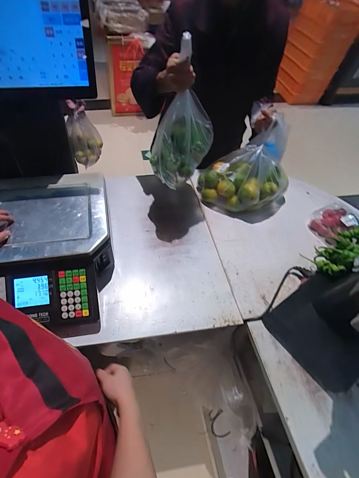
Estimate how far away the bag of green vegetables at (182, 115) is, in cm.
65.0
